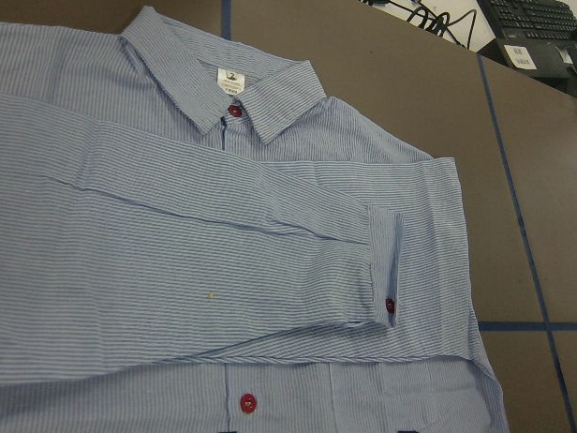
Looking at the spot at <99, 207> and the spot at <404, 43>, what sits nearer the lens is the spot at <99, 207>.
The actual distance between the spot at <404, 43> and the spot at <118, 411> is close to 19.9 inches.
The estimated depth of the spot at <220, 167> from the camera is 14.1 inches.
From the lens, the spot at <146, 396> is about 10.9 inches away.
In camera coordinates, the spot at <483, 165> has a depth of 21.7 inches.
